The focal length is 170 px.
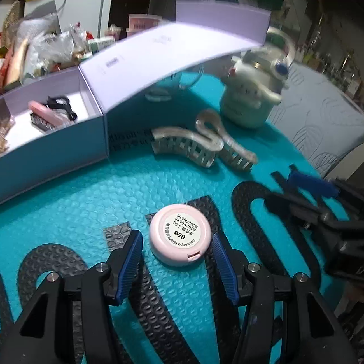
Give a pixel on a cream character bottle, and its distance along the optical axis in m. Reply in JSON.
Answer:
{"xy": [252, 95], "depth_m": 0.223}

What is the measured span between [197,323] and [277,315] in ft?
0.274

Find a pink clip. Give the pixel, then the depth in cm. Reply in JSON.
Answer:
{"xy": [48, 116], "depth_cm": 16.6}

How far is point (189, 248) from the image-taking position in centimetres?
11.8

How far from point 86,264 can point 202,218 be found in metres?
0.103

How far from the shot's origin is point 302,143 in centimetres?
38.0

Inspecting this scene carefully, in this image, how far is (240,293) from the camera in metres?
0.061

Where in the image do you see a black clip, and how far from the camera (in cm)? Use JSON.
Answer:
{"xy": [60, 102], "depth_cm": 22.1}

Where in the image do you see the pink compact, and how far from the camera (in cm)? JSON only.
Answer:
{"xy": [180, 238], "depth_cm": 12.2}

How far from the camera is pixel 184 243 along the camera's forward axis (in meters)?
0.120

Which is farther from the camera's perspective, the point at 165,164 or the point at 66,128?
the point at 165,164

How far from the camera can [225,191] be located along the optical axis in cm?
18.8

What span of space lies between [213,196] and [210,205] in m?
0.013

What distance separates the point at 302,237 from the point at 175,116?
0.257 m

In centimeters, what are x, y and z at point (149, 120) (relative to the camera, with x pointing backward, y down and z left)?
(-24.3, -9.2, 4.7)

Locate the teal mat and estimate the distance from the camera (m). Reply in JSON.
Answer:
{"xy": [70, 207], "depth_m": 0.136}

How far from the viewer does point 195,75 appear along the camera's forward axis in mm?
444

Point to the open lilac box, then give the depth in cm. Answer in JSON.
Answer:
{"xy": [37, 157], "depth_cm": 11.8}

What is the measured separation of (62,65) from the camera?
31.6 cm

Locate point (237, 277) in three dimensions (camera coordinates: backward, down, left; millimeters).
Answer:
(-70, 45, -27)

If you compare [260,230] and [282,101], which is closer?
[260,230]

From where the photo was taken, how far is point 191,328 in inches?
3.79

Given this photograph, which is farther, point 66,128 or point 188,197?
point 188,197
